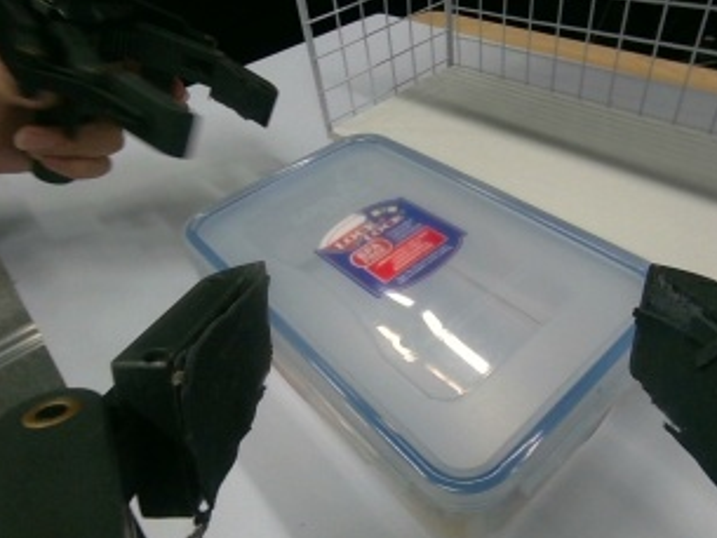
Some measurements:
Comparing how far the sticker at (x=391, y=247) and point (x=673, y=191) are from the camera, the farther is point (x=673, y=191).
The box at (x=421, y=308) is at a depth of 0.193 m.
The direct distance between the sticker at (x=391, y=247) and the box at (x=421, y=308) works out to 0.037 m.
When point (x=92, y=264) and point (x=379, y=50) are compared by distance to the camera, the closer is point (x=92, y=264).
